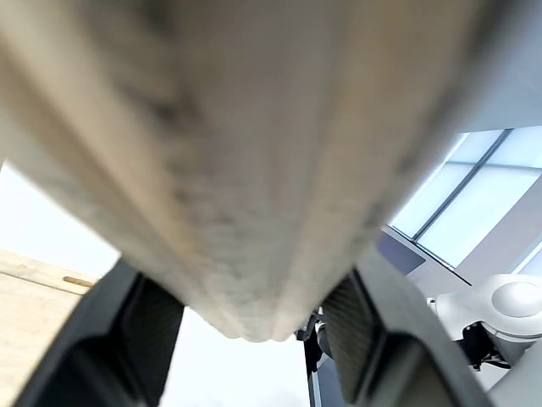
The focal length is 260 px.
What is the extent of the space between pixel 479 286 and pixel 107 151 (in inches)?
14.62

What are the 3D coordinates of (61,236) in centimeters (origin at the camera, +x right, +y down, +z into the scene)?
(-30.7, 3.0, 37.5)

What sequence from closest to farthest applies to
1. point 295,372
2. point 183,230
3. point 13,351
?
1. point 183,230
2. point 13,351
3. point 295,372

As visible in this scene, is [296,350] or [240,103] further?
[296,350]

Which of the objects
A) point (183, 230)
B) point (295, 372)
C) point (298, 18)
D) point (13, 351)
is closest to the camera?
point (298, 18)

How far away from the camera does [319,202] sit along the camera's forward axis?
0.042 metres

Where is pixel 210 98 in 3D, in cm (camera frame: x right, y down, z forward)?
(-0.7, -1.3, 3.0)

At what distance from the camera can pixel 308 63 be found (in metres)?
0.028

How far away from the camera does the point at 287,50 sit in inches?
1.07

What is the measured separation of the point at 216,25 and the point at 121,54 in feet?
0.036

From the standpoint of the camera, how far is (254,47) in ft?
0.089

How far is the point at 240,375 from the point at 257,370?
0.032 m

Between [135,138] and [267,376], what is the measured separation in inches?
16.27

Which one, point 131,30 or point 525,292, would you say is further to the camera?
point 525,292

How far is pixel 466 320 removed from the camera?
281 mm

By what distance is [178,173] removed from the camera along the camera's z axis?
0.119 ft

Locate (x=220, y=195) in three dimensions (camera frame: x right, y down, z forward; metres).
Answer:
(-0.008, -0.003, 0.039)

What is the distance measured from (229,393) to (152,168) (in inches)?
14.02

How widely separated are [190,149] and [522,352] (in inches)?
13.34

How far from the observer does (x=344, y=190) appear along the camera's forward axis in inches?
1.61

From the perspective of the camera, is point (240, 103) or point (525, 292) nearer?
point (240, 103)

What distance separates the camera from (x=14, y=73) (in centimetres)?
2.9

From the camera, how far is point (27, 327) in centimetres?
24.9
